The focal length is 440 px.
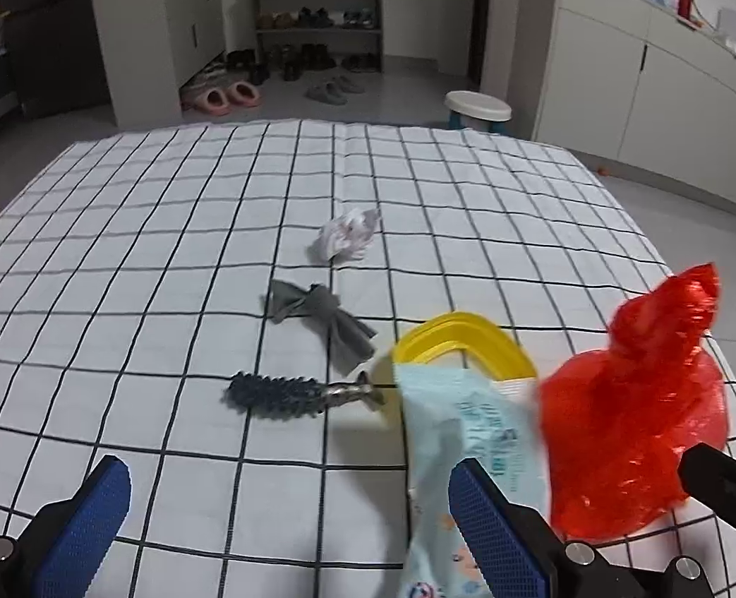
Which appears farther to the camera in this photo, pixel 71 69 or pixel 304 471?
pixel 71 69

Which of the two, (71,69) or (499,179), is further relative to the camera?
(71,69)

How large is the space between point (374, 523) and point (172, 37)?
203.4 centimetres

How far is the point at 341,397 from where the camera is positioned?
0.21 meters

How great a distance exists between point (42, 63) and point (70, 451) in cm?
286.1

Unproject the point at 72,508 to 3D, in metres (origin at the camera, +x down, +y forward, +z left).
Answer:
(0.043, 0.067, 0.060)

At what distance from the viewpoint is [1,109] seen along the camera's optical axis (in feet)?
5.87

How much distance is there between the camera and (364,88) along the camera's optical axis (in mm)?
2180

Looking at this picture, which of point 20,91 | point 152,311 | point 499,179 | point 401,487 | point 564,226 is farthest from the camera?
point 20,91

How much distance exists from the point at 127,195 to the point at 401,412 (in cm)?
32.0

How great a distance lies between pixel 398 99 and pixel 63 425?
7.261 feet

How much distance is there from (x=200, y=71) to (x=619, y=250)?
2340 millimetres

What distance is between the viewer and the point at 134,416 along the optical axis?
191 millimetres

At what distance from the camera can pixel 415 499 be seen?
155mm

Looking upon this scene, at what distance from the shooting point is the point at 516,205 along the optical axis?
0.38m

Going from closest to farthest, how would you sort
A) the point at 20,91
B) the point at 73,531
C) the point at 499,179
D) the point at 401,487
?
the point at 73,531, the point at 401,487, the point at 499,179, the point at 20,91

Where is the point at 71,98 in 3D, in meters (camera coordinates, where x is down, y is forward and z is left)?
(-1.316, 2.006, 1.738)

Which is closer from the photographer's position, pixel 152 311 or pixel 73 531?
pixel 73 531

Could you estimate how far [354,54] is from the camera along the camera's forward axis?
2.54m

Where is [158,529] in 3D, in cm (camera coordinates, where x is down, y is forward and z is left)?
(9.9, 15.1, 8.7)

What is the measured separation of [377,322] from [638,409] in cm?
15.4

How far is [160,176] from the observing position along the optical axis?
0.38m

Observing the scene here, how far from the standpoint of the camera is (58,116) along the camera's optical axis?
2055 millimetres
